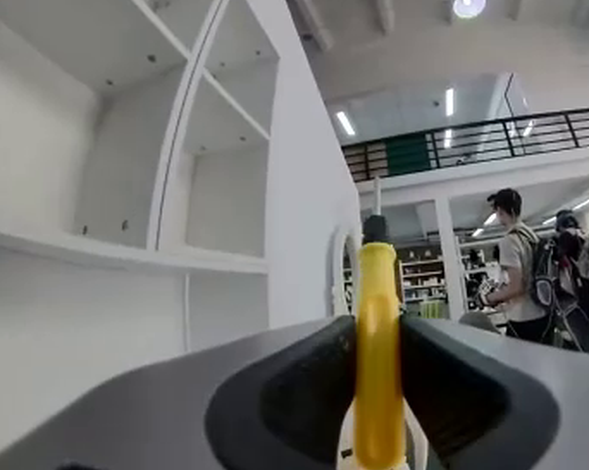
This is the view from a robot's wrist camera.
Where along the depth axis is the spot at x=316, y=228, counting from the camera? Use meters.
1.44 m
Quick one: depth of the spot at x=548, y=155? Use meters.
2.65 m
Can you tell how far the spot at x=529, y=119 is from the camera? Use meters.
2.89 m
